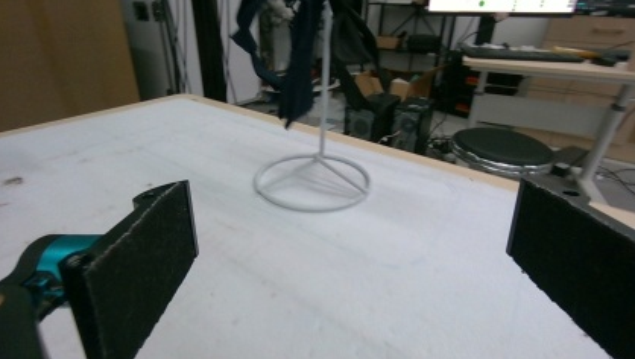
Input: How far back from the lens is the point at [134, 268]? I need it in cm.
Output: 6.6
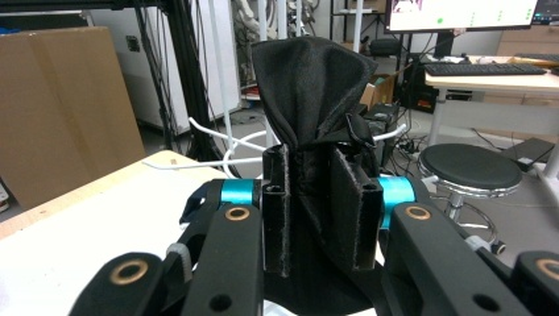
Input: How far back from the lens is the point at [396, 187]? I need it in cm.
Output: 8.5
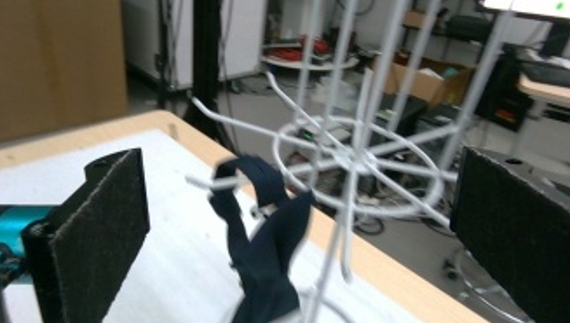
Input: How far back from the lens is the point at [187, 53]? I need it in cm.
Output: 206.5
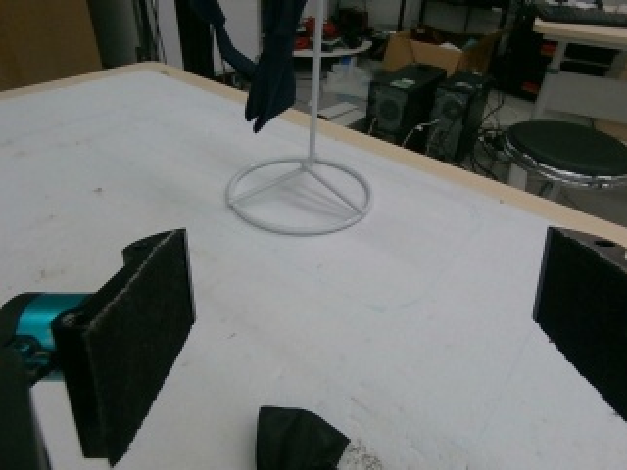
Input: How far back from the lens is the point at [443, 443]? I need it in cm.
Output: 21.7
